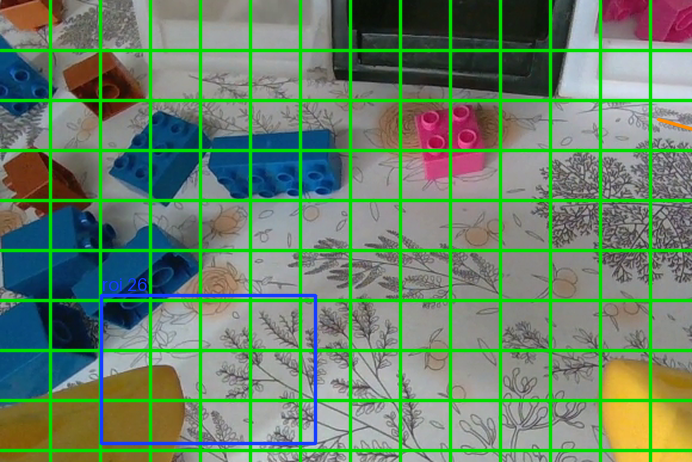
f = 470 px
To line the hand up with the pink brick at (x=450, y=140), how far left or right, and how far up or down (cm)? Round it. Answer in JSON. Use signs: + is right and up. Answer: {"right_cm": 3, "up_cm": 0}
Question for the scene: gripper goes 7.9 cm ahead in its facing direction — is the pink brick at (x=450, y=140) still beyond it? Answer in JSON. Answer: {"value": true}
